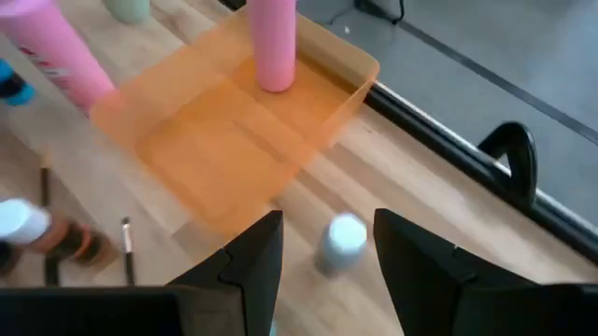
To place the white cap at 23,218 at the translucent orange tray at 222,136, which direction across the image would it travel, left or right? Answer: Right.
Can you tell whether the white cap at 23,218 is farther from the camera or closer to it than the translucent orange tray at 222,136? Answer: Closer.
Horizontally in the photo, is the path from the pink bottle at 35,27 to the translucent orange tray at 222,136 to the right or to the left? Answer: Right.
Will the fingertips stop short of the pink bottle at 35,27 if the gripper is pushed forward 3.3 inches? Answer: Yes.
To drag the white cap at 23,218 across to the pink bottle at 35,27, does it go up or down in the image? Answer: Up.
Ignoring left and right, is the white cap at 23,218 up or down from the translucent orange tray at 222,136 in the picture? Answer: Down.
